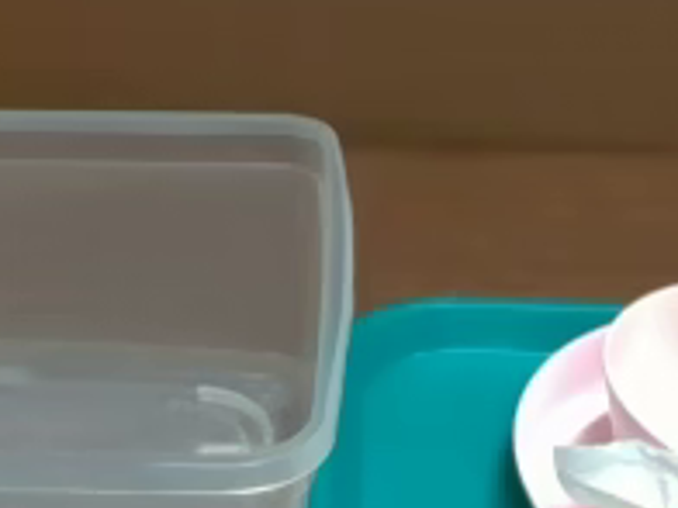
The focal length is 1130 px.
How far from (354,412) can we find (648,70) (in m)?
0.30

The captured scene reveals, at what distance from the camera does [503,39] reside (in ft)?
1.97

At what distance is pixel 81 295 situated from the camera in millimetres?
399

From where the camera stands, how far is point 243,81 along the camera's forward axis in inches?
24.45

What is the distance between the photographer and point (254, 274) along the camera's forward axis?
1.274 ft

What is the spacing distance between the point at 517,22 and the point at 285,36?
0.12 m

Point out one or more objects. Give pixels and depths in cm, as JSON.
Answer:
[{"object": "pink bowl", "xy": [672, 381], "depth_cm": 39.0}]

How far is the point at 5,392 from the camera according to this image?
0.40 metres

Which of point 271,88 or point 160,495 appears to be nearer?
point 160,495

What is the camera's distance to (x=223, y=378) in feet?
1.32

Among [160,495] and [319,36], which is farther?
[319,36]

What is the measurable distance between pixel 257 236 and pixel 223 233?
0.47 inches

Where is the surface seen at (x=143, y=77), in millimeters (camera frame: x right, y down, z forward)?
(-109, -97, 624)

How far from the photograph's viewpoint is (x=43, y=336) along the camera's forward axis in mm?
409

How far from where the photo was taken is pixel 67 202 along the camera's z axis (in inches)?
14.82

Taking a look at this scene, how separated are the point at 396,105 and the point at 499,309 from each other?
21.8cm

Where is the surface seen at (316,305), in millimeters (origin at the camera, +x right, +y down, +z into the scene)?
(-6, 14, 292)
